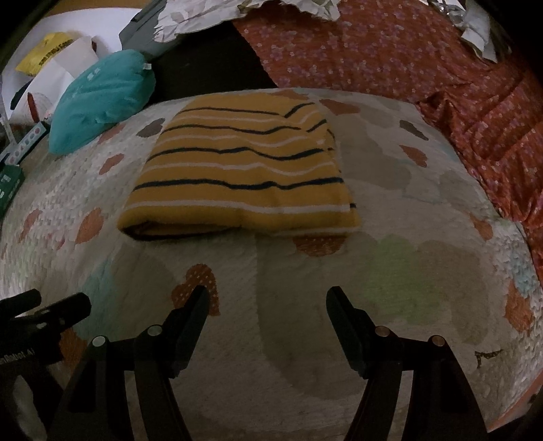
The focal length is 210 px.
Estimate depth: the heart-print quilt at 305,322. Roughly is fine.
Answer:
14 cm
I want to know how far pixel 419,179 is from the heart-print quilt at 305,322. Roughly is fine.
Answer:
27 cm
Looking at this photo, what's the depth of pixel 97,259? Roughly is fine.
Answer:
17 cm
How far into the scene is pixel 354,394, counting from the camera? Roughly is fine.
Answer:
11 cm
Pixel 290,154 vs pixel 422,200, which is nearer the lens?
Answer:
pixel 290,154
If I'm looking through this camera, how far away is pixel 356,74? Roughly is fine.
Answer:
40 cm
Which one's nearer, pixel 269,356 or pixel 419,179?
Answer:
pixel 269,356
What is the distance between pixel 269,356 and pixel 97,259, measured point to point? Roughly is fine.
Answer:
20 cm
